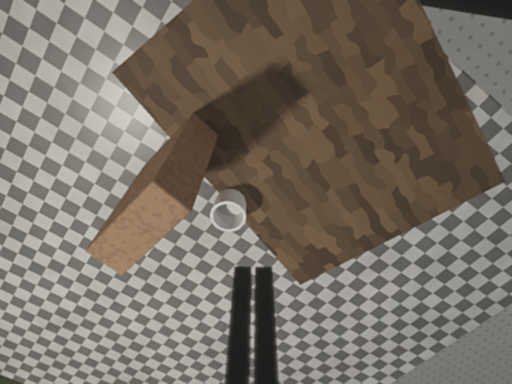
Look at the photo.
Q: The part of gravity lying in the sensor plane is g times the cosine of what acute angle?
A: 61 deg.
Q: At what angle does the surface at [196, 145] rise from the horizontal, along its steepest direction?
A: 90 deg.
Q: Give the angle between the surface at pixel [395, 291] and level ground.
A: 0 deg.
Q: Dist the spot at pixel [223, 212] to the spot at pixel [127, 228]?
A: 14.5 cm.
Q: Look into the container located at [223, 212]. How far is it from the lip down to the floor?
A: 2.1 cm.
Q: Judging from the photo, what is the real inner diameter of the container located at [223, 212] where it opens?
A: 2.8 cm.
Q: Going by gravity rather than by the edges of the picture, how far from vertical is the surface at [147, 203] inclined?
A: 90 deg.
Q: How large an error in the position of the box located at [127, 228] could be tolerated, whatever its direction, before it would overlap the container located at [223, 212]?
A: 3.9 cm.
